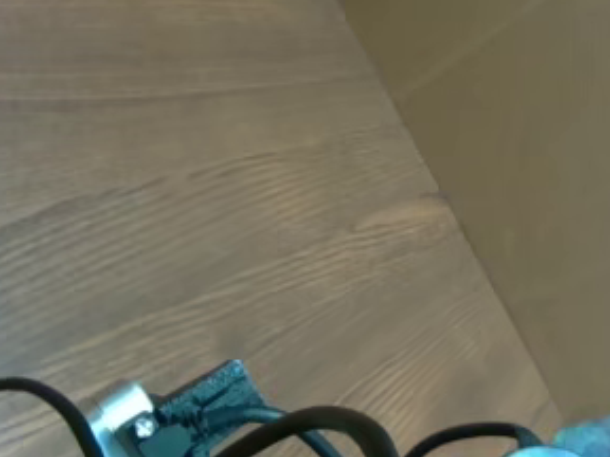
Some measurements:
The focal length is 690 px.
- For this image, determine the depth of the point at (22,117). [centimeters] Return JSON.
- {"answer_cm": 64.2}
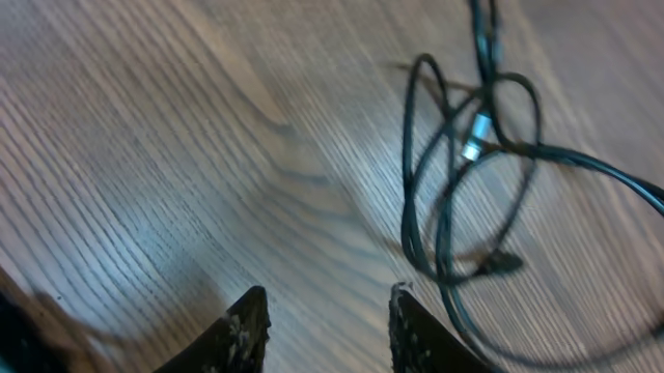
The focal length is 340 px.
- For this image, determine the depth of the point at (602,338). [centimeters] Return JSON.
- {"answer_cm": 23.5}
